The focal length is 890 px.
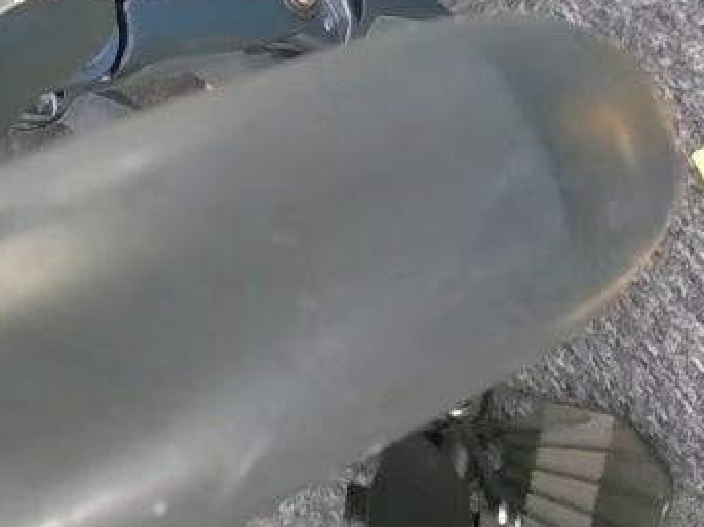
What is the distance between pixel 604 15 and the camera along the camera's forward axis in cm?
71.8

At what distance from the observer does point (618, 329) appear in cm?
71.6

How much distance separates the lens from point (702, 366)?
27.04 inches

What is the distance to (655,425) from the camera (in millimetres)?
702

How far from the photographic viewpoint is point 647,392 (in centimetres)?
70.4
